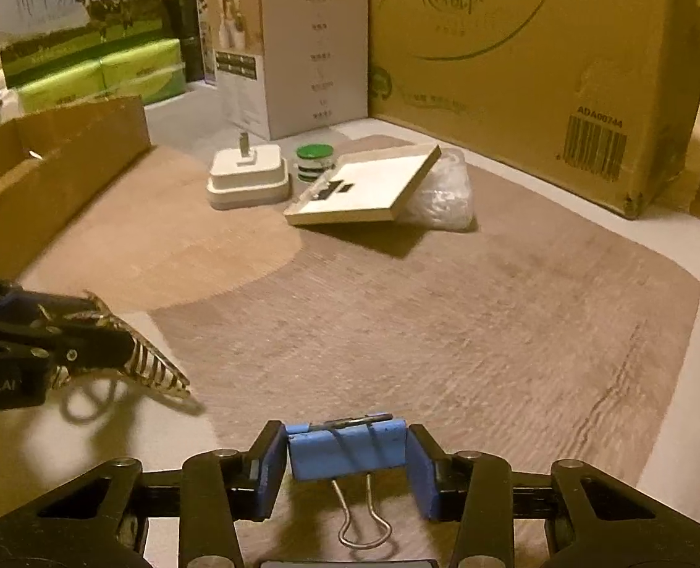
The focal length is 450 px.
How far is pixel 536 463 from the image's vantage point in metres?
0.17

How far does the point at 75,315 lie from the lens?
6.98 inches

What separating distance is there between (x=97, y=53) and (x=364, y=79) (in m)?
0.44

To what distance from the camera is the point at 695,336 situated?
0.747 ft

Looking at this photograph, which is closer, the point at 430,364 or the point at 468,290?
the point at 430,364

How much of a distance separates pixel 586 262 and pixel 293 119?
0.32 metres

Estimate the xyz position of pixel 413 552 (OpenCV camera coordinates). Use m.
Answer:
(0.023, 0.094, 0.143)

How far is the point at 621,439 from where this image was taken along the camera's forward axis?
176mm

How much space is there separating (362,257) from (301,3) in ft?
0.95

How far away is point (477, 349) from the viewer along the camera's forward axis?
22.7 centimetres

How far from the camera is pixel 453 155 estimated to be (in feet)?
1.17

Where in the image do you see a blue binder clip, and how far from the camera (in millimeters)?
(346, 449), 131 millimeters

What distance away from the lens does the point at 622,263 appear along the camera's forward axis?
0.928 ft

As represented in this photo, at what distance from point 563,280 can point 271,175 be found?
0.721 ft

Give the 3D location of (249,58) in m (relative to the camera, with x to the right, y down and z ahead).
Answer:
(-0.101, -0.232, 0.424)

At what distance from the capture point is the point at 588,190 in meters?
0.35

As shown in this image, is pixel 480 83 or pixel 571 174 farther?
pixel 480 83

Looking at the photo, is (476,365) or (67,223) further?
(67,223)
